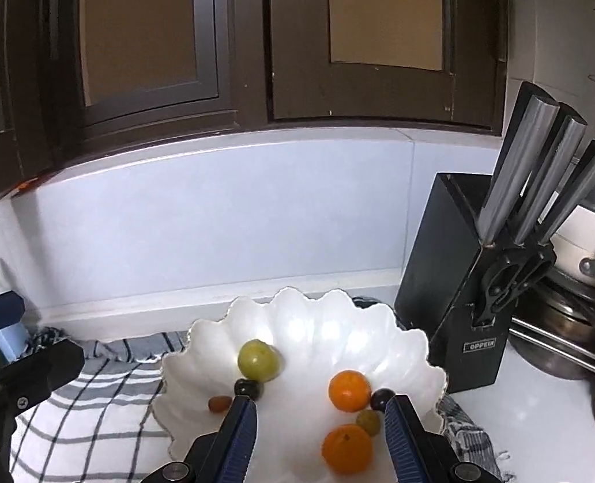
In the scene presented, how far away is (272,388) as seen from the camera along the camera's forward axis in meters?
0.374

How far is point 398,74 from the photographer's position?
0.446m

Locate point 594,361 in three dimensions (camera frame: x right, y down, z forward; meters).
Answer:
(0.344, 0.121, 0.288)

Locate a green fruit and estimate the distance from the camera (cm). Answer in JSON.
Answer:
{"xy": [259, 359], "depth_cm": 36.6}

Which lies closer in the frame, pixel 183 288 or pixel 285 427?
pixel 285 427

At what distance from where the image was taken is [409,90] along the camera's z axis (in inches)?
17.96

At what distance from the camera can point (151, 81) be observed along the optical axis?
491 millimetres

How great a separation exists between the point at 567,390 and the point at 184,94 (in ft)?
2.243

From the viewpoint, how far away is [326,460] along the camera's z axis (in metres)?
0.271

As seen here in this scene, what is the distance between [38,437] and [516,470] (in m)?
0.554

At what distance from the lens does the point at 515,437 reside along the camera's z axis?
285 millimetres

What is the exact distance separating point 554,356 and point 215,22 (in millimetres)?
661

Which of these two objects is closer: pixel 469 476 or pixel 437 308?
pixel 469 476

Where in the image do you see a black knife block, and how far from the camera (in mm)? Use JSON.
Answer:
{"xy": [466, 304], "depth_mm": 317}

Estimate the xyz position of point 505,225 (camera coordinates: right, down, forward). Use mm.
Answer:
(174, -20, 265)

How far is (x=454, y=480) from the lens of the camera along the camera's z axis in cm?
6.2

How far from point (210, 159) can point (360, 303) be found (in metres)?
0.263

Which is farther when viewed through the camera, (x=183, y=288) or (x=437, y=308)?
(x=183, y=288)

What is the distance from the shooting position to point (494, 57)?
0.434 metres

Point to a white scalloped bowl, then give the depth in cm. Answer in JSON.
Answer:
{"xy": [310, 316], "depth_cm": 43.0}
